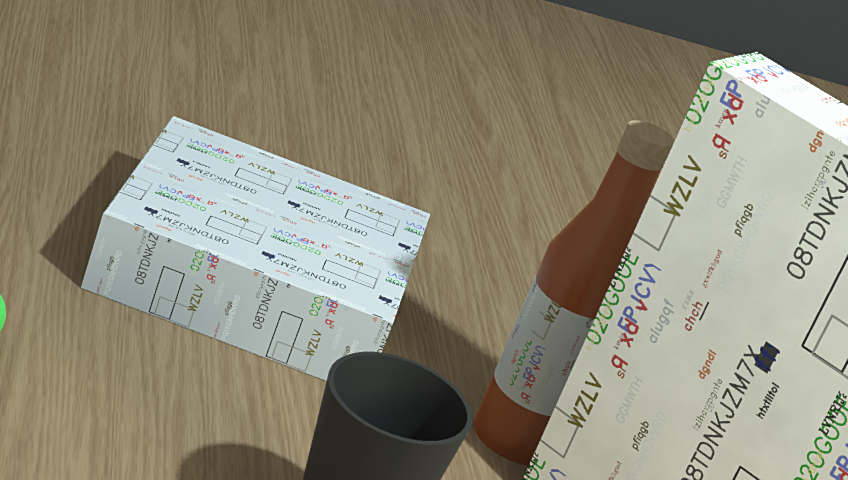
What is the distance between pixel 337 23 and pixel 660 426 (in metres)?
0.743

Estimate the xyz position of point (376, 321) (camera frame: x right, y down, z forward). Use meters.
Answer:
(-0.030, 0.051, 1.201)

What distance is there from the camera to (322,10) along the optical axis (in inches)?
69.63

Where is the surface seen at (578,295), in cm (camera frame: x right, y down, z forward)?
(9.4, 3.4, 116.1)

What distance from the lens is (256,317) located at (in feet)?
3.976

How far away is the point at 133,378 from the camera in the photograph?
1.155 metres

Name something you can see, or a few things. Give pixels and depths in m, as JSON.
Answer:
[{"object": "box", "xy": [255, 250], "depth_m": 1.218}]

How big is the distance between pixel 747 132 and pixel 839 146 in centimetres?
5.5

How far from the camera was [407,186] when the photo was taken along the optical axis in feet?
4.953

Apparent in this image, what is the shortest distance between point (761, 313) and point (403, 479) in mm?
223

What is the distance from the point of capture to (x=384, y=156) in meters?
1.543

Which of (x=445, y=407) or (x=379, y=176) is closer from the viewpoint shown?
(x=445, y=407)

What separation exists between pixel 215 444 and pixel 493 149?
0.570 meters

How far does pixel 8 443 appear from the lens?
106.1cm

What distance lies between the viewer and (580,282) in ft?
3.798

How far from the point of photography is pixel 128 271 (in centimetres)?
121.1

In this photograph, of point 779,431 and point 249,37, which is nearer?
point 779,431

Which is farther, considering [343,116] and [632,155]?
[343,116]
